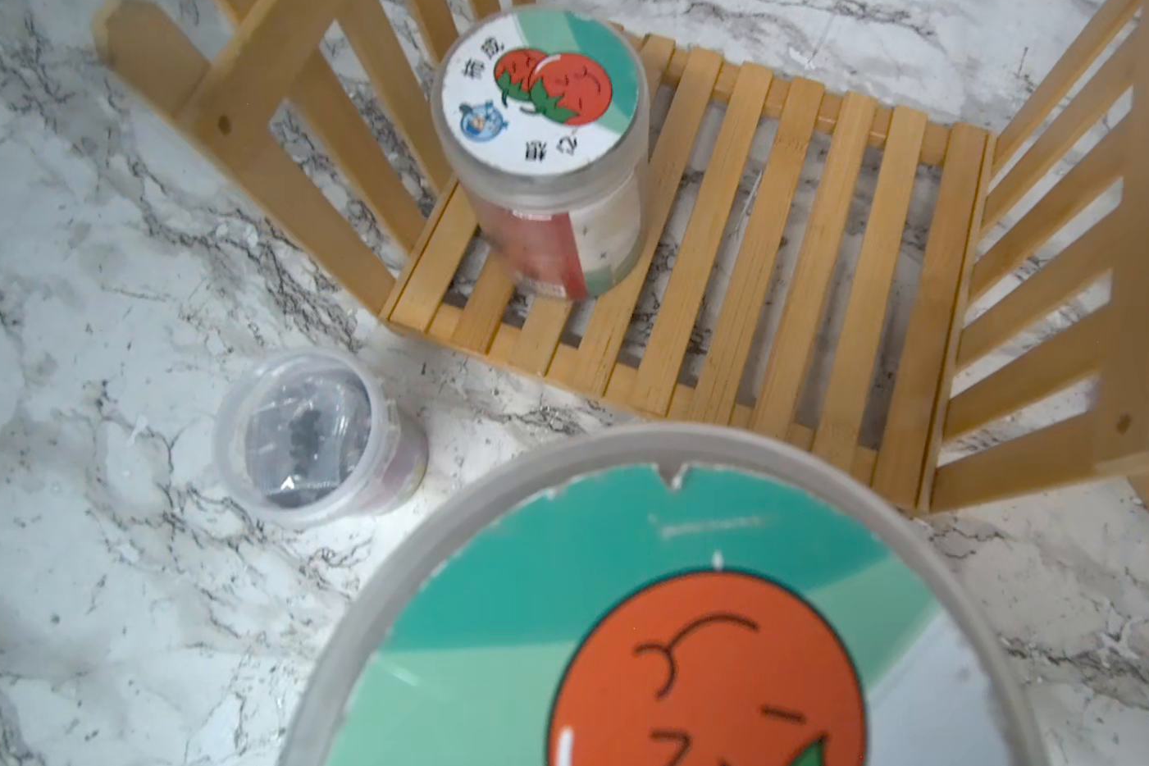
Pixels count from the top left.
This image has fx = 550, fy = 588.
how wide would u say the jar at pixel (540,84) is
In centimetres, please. 7.6 centimetres
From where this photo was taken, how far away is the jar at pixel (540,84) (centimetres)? 21.2 centimetres
